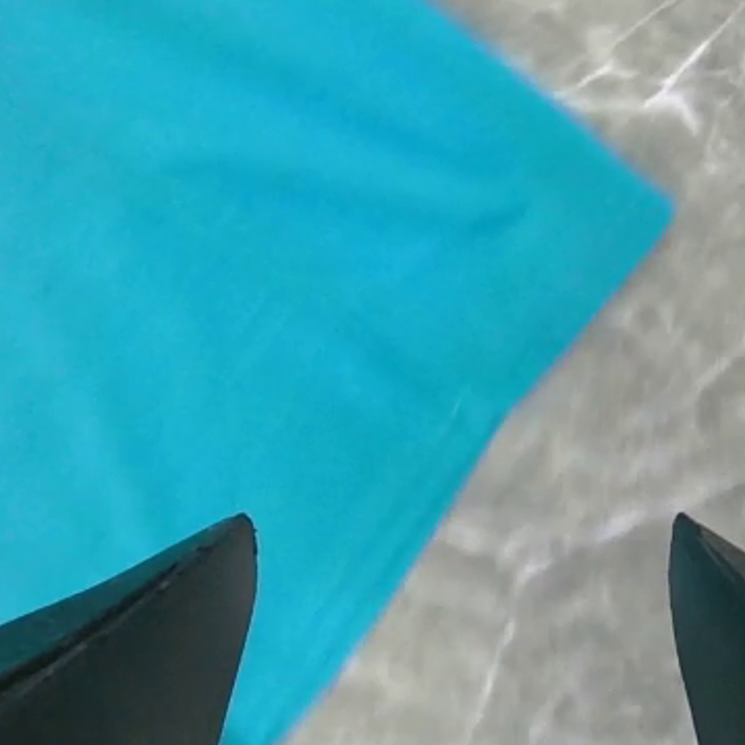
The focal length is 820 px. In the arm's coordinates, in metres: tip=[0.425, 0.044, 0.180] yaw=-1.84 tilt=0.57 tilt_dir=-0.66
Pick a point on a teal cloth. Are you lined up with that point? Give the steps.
Teal cloth: at (196, 233)
Where the gripper would land: (370, 331)
Offset right in the picture ~ -0.058 m
Offset up in the picture ~ 0.039 m
Picture right, in the arm's axes = (cos(yaw), sin(yaw)) = (cos(-1.84), sin(-1.84)) = (-0.266, -0.964)
Picture up, in the arm's axes = (-sin(yaw), cos(yaw)) = (0.964, -0.266)
Move = offset right * picture right + offset up * picture up = -0.058 * (-0.266, -0.964) + 0.039 * (0.964, -0.266) = (0.053, 0.046) m
Goal = tip + move = (0.425, 0.044) + (0.053, 0.046) = (0.478, 0.090) m
Length of the move = sqrt(0.053**2 + 0.046**2) = 0.070 m
Lined up (within 0.02 m)? 0.070 >= 0.02, so no
